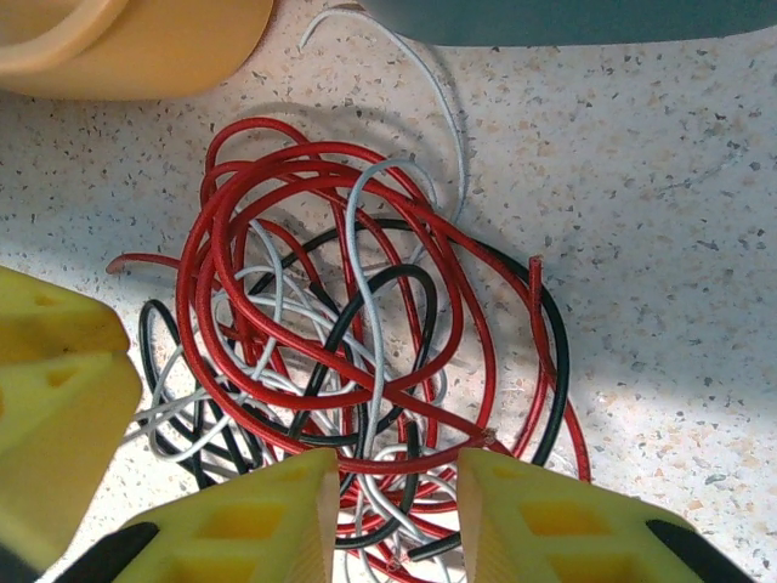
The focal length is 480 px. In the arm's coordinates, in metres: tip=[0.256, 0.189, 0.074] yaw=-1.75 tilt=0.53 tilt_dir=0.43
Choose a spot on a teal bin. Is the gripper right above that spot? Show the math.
Teal bin: at (454, 23)
Where the gripper would land: (442, 418)
Gap right in the image: about 0.007 m
Gap up in the image: about 0.100 m
Image right, in the arm's axes = (cos(yaw), sin(yaw)) = (cos(-1.75), sin(-1.75)) = (-0.178, -0.984)
Image up, in the arm's axes = (-sin(yaw), cos(yaw)) = (0.984, -0.178)
Move = gap right * image right + gap up * image up = 0.007 * (-0.178, -0.984) + 0.100 * (0.984, -0.178) = (0.097, -0.025) m
Goal = tip + move = (0.256, 0.189) + (0.097, -0.025) = (0.353, 0.164) m
Distance to move = sqrt(0.097^2 + (-0.025)^2) = 0.100 m
Lined up (within 0.02 m)? 0.100 >= 0.02, so no
